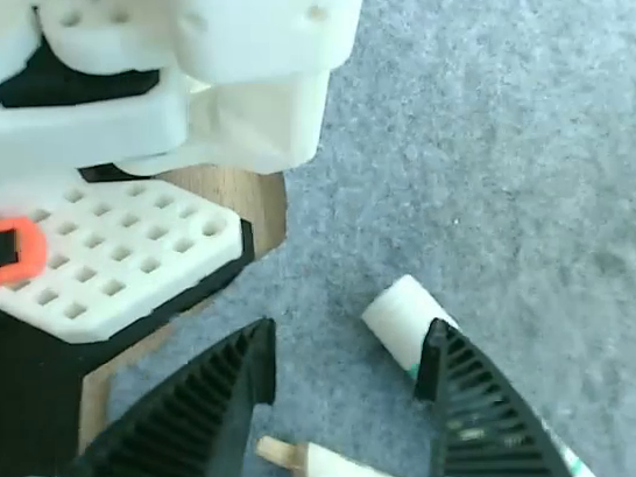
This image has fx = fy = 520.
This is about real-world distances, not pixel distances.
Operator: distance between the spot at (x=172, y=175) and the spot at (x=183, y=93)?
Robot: 57 millimetres
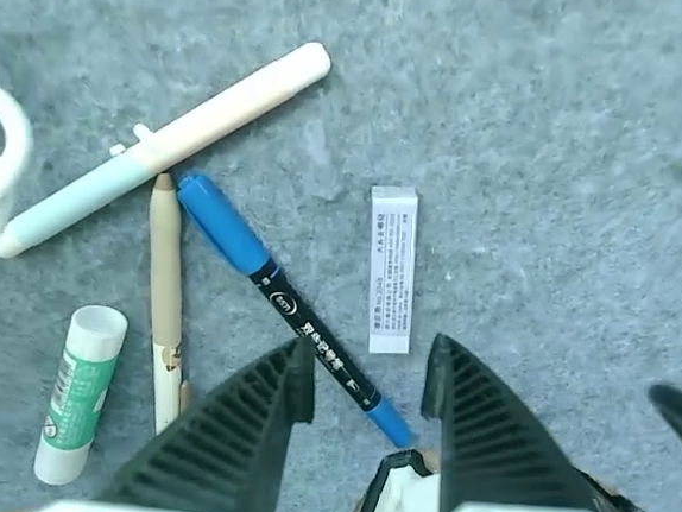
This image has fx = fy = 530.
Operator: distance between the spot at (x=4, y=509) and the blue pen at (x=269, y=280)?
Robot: 187 millimetres
